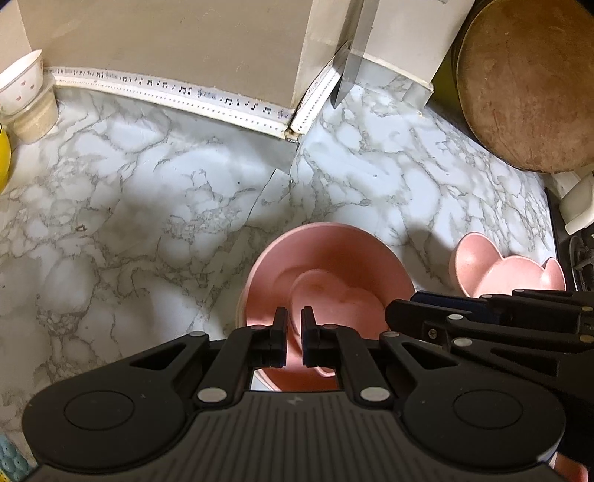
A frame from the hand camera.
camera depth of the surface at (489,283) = 23.6 centimeters
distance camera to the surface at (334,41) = 25.5 centimeters
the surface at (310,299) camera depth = 17.6 centimeters
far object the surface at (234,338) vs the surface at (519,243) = the surface at (519,243)
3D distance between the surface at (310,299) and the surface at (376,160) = 23.2 centimeters
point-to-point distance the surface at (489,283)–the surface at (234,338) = 26.5 centimeters
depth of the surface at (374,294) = 18.4 centimeters
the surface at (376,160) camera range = 33.1 centimeters
